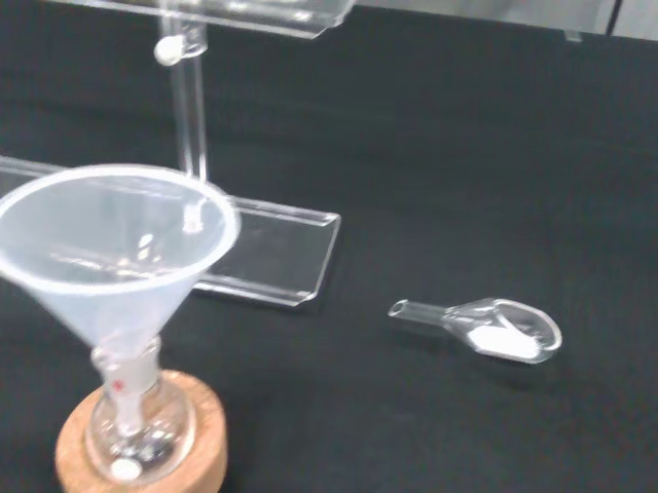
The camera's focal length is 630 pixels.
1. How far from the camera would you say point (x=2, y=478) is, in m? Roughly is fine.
0.32m
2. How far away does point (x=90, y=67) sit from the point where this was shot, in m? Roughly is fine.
0.69m
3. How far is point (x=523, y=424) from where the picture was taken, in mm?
364mm
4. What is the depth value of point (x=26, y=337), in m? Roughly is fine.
0.40m
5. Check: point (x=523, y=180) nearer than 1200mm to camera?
yes
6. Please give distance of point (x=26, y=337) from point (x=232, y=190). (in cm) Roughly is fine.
20cm
